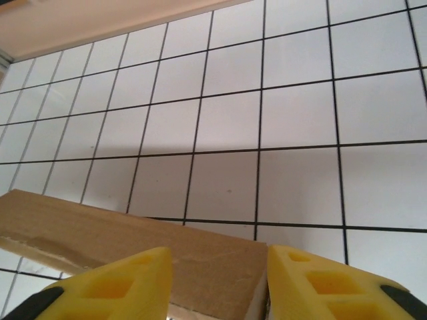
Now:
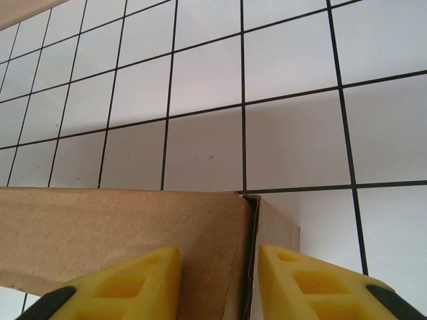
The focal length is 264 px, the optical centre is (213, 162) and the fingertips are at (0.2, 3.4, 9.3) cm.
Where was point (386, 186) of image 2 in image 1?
[369, 229]
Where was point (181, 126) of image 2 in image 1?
[205, 161]
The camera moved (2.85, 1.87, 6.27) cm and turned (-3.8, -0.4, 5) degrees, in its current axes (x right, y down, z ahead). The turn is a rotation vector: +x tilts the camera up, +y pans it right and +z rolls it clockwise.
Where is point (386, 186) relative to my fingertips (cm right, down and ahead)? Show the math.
Same point in image 1: (369, 229)
Lens distortion: small
Without the rotation = (369, 229) rotated by (3.8, 0.4, -5) degrees = (374, 197)
Shift in x = 374 − 386 = -12 px
Pixels from centre = 374 − 213 = 161 px
Depth = (focal length × move right − pixels from centre × move ahead) ÷ shift = (264 × 2.85 − 161 × 6.27) ÷ (-12) = (752.4 − 1009.47) ÷ (-12) = -257.07 ÷ (-12) = 21.4 cm
Right of the camera ≈ 14.2 cm
Down from the camera ≈ 1.9 cm
Offset = (right, down, depth) − fingertips = (14.2, 1.9, 21.4) − (0.2, 3.4, 9.3) = (14.0, -1.5, 12.1) cm
Between the fingers? no
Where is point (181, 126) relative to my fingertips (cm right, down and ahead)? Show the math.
Same point in image 1: (205, 161)
Lens distortion: small
Without the rotation = (205, 161) rotated by (3.8, 0.4, -5) degrees = (206, 144)
Shift in x = 206 − 181 = 25 px
Pixels from centre = 206 − 213 = -7 px
Depth = (focal length × move right − pixels from centre × move ahead) ÷ shift = (264 × 2.85 − (-7) × 6.27) ÷ 25 = (752.4 − (-43.89)) ÷ 25 = 796.29 ÷ 25 = 31.9 cm
Right of the camera = (x − centre x) × depth ÷ focal length = (181 − 213) × 31.9 ÷ 264 = -3.9 cm
Down from the camera = (y − centre y) × depth ÷ focal length = (126 − 162) × 31.9 ÷ 264 = -4.3 cm
Offset = (right, down, depth) − fingertips = (-3.9, -4.3, 31.9) − (0.2, 3.4, 9.3) = (-4.1, -7.7, 22.6) cm
Between the fingers? no
